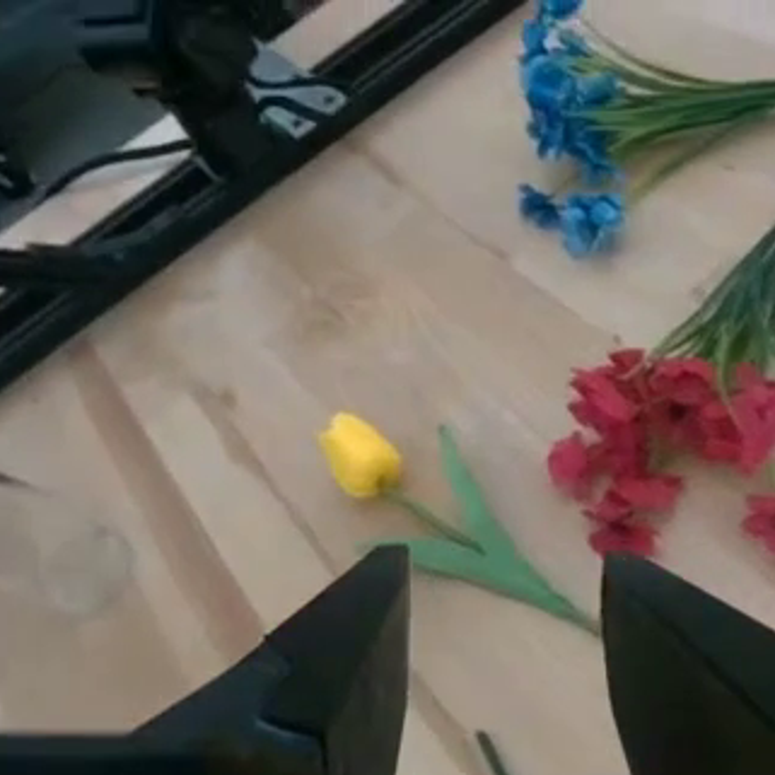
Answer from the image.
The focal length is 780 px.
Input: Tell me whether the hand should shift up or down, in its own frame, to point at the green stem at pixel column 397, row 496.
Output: Down.
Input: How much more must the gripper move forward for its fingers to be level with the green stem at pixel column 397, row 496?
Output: About 0.273m.
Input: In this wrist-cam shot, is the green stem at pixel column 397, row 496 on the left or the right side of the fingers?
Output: Left.
